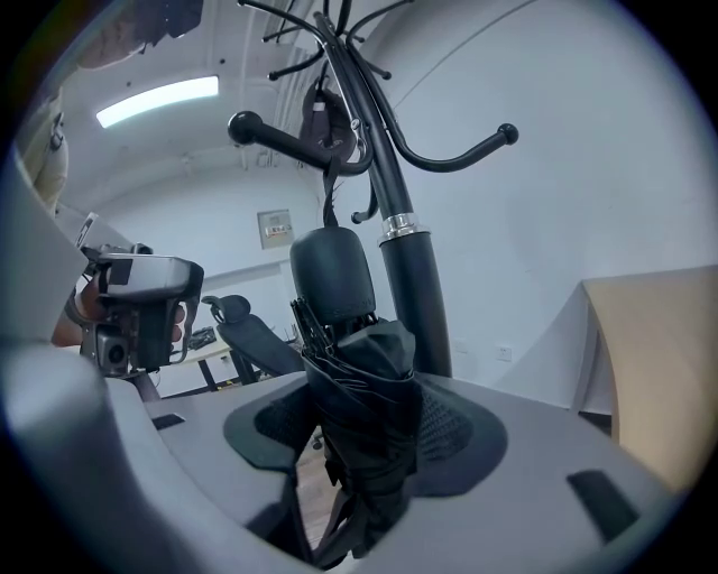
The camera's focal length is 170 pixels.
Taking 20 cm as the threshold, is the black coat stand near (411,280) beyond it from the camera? No.
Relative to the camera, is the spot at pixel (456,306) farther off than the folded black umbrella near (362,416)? Yes.
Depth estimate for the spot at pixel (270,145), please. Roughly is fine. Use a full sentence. The spot at pixel (270,145) lies at roughly 8 cm from the camera.
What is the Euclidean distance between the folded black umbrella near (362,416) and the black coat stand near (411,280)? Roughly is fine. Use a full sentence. The distance of the folded black umbrella near (362,416) from the black coat stand near (411,280) is about 11 cm.
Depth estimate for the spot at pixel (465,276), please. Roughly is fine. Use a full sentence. The spot at pixel (465,276) has a depth from the camera of 91 cm.
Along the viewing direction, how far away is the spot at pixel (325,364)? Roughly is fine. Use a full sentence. Seen from the camera, the spot at pixel (325,364) lies at a depth of 9 cm.
